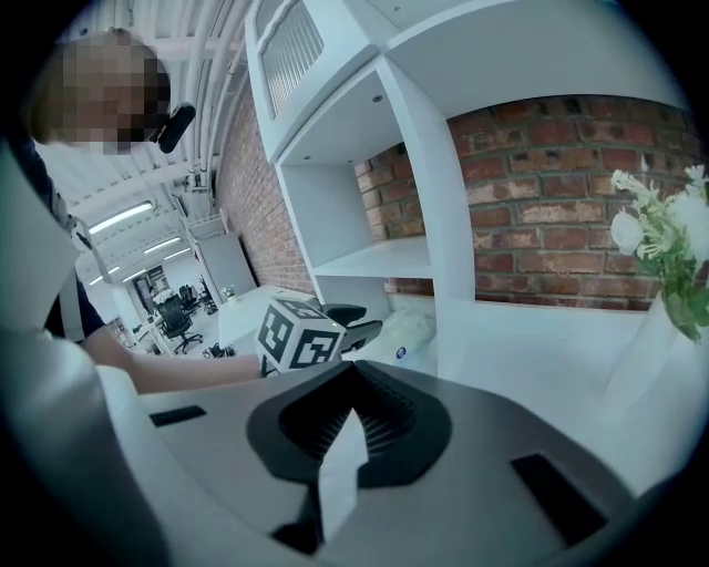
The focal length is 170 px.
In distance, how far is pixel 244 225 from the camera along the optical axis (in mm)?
1645

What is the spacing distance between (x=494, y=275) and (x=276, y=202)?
1.151 m

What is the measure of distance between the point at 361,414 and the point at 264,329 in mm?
146

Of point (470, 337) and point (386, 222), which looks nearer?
point (470, 337)

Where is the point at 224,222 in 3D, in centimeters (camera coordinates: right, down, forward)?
(-207.4, -92.1, 220.5)

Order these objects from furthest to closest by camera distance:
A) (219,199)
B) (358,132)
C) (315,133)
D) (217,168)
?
(219,199), (217,168), (358,132), (315,133)

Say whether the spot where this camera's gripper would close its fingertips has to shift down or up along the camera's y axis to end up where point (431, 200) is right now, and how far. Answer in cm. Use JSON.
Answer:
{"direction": "up", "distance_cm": 12.7}

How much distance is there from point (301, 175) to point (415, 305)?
458 mm

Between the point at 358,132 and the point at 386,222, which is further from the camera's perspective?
the point at 386,222

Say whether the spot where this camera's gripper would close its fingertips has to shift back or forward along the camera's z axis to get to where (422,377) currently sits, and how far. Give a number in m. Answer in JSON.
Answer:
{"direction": "back", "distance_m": 0.027}

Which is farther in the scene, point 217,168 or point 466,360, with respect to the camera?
point 217,168

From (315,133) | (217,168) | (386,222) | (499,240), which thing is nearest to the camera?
(315,133)

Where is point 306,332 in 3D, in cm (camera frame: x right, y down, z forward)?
(-4.9, 5.4, 16.4)

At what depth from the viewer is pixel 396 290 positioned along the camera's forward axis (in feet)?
2.038

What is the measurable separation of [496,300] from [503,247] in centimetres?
15.0

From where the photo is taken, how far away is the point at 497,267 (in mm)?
356

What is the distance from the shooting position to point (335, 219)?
15.27 inches

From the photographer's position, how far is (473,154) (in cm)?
28.6

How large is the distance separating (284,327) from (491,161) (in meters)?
0.509

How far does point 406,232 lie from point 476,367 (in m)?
0.407

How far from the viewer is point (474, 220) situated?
1.163ft

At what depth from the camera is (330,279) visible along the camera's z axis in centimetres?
38.7

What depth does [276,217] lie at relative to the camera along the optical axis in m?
1.034

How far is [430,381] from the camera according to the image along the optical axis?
0.072 m

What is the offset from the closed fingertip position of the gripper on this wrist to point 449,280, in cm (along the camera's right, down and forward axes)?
(11.4, -5.2, 6.7)

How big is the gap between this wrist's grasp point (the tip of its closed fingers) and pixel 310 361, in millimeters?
93

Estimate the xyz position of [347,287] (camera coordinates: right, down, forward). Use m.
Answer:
(-0.018, 0.020, 0.425)
